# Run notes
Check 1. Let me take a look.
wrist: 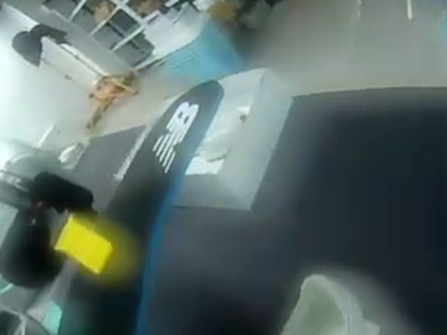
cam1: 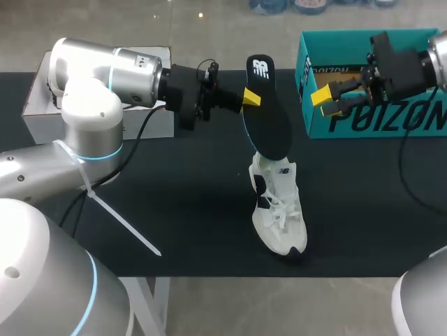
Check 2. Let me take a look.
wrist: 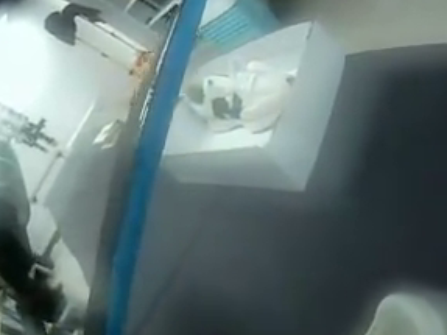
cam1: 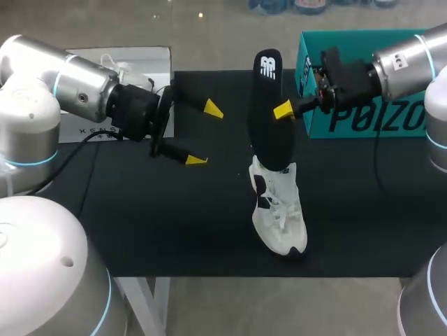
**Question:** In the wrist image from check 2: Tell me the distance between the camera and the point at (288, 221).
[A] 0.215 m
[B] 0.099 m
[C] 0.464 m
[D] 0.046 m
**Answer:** C

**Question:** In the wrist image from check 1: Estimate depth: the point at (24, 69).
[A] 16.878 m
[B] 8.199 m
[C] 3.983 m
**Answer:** C

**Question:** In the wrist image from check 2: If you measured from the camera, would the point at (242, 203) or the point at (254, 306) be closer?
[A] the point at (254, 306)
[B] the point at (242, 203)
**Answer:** A

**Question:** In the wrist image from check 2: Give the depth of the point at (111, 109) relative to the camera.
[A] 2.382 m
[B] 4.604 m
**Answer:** B

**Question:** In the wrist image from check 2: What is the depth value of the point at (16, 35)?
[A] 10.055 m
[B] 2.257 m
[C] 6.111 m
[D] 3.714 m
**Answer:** D

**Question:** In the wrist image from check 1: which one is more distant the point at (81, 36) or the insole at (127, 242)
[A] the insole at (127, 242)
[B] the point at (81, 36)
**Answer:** B

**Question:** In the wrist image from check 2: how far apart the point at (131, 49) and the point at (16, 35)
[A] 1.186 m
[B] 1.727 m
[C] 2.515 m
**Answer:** B

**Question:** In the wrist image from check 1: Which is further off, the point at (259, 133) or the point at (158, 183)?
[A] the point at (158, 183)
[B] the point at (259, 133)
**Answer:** B

